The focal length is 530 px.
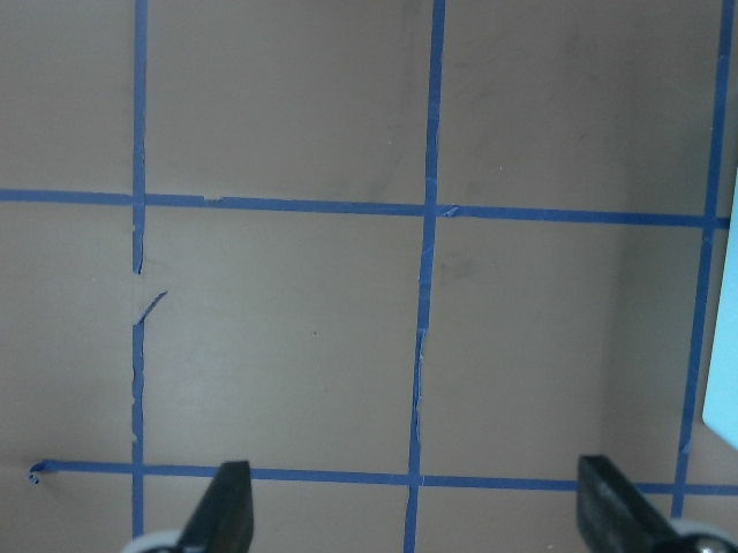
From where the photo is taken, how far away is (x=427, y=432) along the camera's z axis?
0.471m

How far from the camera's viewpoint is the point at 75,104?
0.442m

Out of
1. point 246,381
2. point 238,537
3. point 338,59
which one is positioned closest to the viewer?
point 238,537

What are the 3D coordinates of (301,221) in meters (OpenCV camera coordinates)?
(-0.063, -0.043, 0.452)

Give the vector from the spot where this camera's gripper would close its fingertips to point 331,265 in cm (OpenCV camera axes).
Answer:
(-4.9, -6.6, 29.6)

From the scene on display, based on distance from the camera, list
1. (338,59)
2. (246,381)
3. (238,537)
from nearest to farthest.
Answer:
(238,537)
(338,59)
(246,381)

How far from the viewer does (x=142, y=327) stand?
1.513ft

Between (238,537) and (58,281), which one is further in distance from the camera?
(58,281)

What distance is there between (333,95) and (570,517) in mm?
426

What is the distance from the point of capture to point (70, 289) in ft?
1.501

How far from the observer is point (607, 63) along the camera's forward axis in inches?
17.26

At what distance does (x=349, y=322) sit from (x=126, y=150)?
0.777 ft

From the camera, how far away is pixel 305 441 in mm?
472

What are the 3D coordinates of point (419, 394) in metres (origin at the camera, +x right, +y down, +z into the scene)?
(0.038, 0.107, 0.467)

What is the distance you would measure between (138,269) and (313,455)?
22.2 cm

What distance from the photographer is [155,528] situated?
0.480 metres

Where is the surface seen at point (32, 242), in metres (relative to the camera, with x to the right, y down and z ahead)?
(-0.293, -0.026, 0.454)

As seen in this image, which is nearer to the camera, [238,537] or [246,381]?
[238,537]

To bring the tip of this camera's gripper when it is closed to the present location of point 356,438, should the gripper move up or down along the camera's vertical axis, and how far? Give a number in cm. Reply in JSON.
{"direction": "down", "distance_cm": 8.6}

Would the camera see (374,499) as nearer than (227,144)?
No

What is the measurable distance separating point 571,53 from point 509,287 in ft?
0.655

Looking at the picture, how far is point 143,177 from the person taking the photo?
44.8cm

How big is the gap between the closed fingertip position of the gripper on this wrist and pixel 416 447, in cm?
32.8

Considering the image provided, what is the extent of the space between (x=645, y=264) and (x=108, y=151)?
0.464 meters

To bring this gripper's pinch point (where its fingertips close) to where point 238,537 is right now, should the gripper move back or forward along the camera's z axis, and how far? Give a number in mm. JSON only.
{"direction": "back", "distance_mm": 31}

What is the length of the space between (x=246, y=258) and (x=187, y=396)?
0.438 ft

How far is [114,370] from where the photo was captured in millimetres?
465
